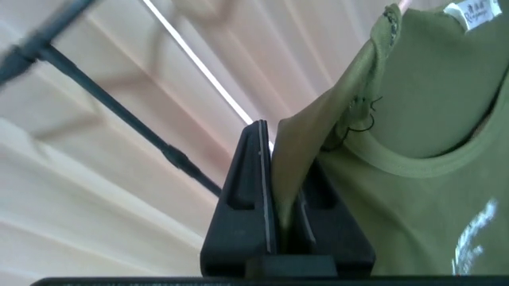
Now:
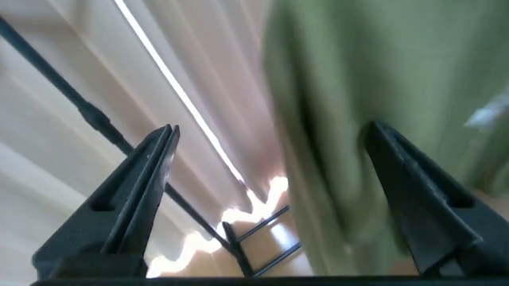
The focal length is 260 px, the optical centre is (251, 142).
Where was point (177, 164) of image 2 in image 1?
hidden
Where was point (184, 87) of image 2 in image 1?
[249, 112]
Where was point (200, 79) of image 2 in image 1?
[262, 101]
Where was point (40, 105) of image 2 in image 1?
[130, 145]
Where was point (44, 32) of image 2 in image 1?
[129, 85]
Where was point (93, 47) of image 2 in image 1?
[166, 89]
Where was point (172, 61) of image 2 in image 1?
[235, 91]
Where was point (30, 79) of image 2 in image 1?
[122, 126]
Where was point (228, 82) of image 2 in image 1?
[290, 98]
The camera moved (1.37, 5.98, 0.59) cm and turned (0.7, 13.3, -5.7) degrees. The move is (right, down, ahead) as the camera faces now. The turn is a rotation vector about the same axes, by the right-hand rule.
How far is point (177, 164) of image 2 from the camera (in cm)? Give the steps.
Same point in image 1: hidden, so can't triangulate
Estimated depth ≈ 86.5 cm
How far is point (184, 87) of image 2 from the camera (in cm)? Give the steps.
Same point in image 1: (249, 112)
Lens distortion: small
Without the rotation = (249, 112) rotated by (-0.7, -13.3, 5.7) degrees = (191, 111)
Disparity in y = 111 − 87 = 24 px
Pixels from centre = 111 − 142 = -31 px
Depth = (focal length × move down − pixels from centre × move ahead) ÷ disparity = (260 × 5.98 − (-31) × 0.59) ÷ 24 = (1554.8 − (-18.29)) ÷ 24 = 1573.09 ÷ 24 = 65.5 cm
